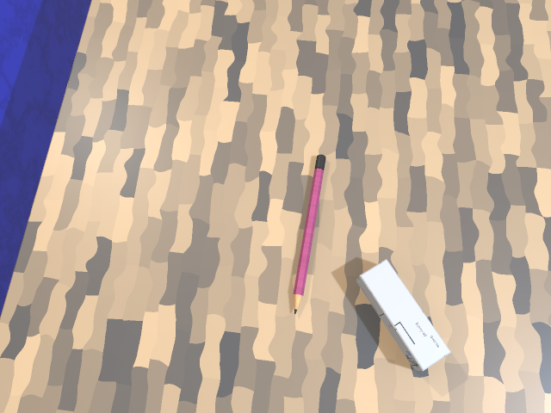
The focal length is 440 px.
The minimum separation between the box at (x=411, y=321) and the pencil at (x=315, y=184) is 3.7 centimeters.
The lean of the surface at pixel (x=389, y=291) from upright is 90°.
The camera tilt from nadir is 19°.
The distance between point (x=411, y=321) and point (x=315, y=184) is 12.6 centimeters.
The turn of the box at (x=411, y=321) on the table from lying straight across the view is 59°.
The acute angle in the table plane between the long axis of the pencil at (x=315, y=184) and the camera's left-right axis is 79°.
